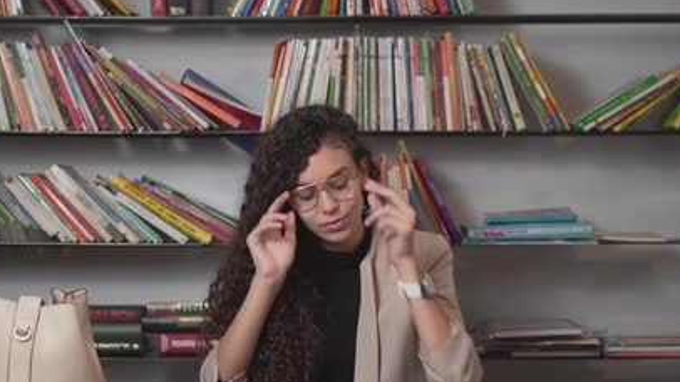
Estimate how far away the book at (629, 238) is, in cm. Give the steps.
Endpoints: (597, 237), (668, 237)
Physical size ~ 21.8 cm
Size in pixels = 668 - 597 = 71 px
Focal length ~ 1040 px
Distance = focal length * physical size / size in pixels = 1040 * 21.8 / 71 = 319.3 cm
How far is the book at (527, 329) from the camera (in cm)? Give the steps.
Endpoints: (484, 331), (584, 327)
Physical size ~ 30.7 cm
Size in pixels = sqrt((584 - 484)**2 + (331 - 327)**2) = 100 px
Distance = focal length * physical size / size in pixels = 1040 * 30.7 / 100 = 319.3 cm
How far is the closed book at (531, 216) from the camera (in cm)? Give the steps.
Endpoints: (484, 217), (578, 214)
Physical size ~ 28.7 cm
Size in pixels = sqrt((578 - 484)**2 + (217 - 214)**2) = 94 px
Distance = focal length * physical size / size in pixels = 1040 * 28.7 / 94 = 317.5 cm
